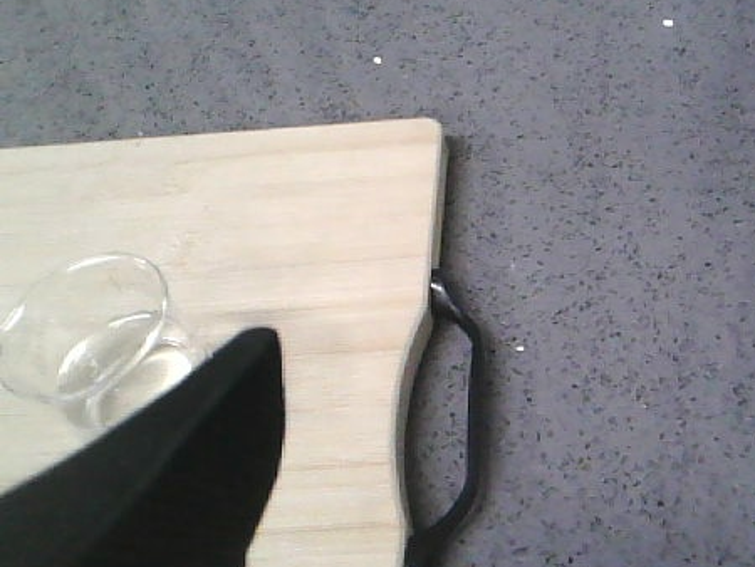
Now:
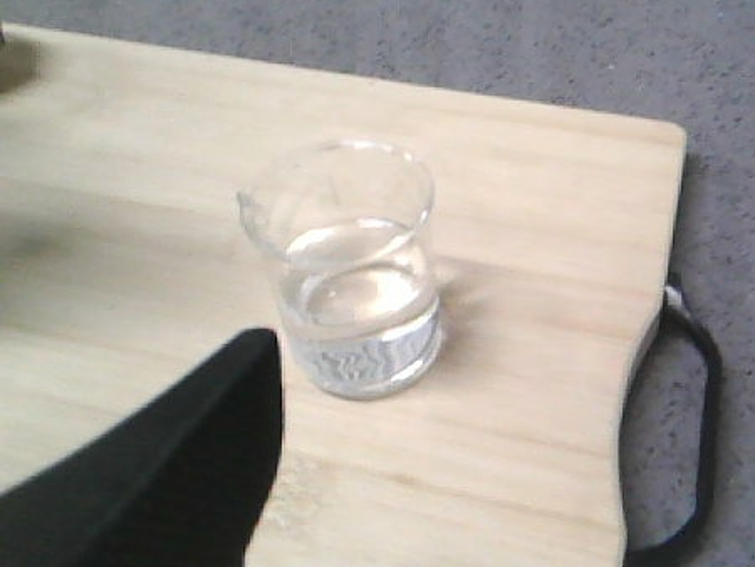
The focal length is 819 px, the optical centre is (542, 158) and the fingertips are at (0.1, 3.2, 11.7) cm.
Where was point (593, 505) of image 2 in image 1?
[377, 509]
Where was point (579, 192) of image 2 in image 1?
[347, 212]
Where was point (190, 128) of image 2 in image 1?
out of view
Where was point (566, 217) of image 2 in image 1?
[337, 241]
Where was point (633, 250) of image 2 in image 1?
[399, 259]
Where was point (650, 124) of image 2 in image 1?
[408, 124]
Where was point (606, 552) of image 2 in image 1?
[390, 546]
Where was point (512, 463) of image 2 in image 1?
[306, 492]
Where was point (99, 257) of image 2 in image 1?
out of view
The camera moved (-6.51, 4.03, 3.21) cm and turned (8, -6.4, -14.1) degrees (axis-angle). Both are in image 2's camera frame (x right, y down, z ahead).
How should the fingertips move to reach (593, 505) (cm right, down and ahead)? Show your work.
Match in image 1: (377, 509)
Lens distortion: small
With the camera's turn undone = (377, 509) rotated by (-8, 6.4, 14.1) degrees = (364, 599)
Disparity in x = 364 - 593 = -229 px
Pixels from centre = 364 - 542 = -178 px
Depth = (focal length * move right - pixels from centre * move ahead) / disparity = (819 * (-6.51) - (-178) * 3.21) / (-229) = (-5331.69 - (-571.38)) / (-229) = -4760.31 / (-229) = 20.8 cm
Right of the camera = (x - centre x) * depth / focal length = (593 - 542) * 20.8 / 819 = 1.3 cm
Down from the camera = (y - centre y) * depth / focal length = (505 - 158) * 20.8 / 819 = 8.8 cm
Offset = (right, down, depth) - fingertips = (1.3, 8.8, 20.8) - (0.1, 3.2, 11.7) = (1.2, 5.6, 9.1) cm
Between the fingers? no
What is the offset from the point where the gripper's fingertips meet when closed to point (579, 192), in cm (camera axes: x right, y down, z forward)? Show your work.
Match in image 1: (347, 212)
Lens distortion: small
With the camera's turn undone = (347, 212) rotated by (-8, 6.4, 14.1) degrees = (417, 287)
Disparity in x = 417 - 579 = -162 px
Pixels from centre = 417 - 542 = -125 px
Depth = (focal length * move right - pixels from centre * move ahead) / disparity = (819 * (-6.51) - (-125) * 3.21) / (-162) = (-5331.69 - (-401.25)) / (-162) = -4930.44 / (-162) = 30.4 cm
Right of the camera = (x - centre x) * depth / focal length = (579 - 542) * 30.4 / 819 = 1.4 cm
Down from the camera = (y - centre y) * depth / focal length = (192 - 158) * 30.4 / 819 = 1.3 cm
Offset = (right, down, depth) - fingertips = (1.4, 1.3, 30.4) - (0.1, 3.2, 11.7) = (1.3, -1.9, 18.7) cm
Between the fingers? no
